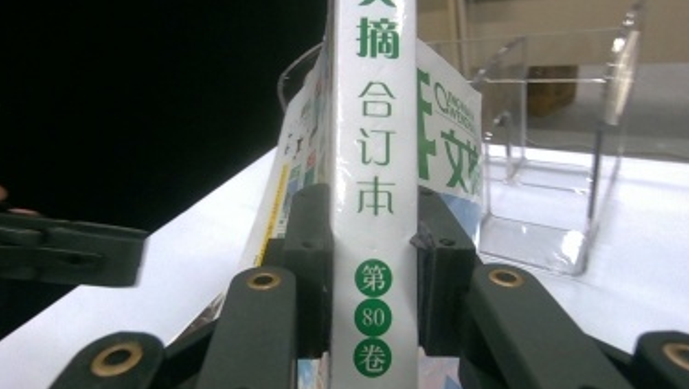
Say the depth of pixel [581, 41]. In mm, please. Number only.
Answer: 308
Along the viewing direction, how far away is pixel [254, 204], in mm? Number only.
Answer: 447
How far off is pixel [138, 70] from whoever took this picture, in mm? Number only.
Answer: 1035
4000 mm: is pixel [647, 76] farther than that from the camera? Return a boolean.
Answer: False
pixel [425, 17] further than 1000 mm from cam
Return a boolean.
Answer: True
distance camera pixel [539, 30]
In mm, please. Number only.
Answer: 1409
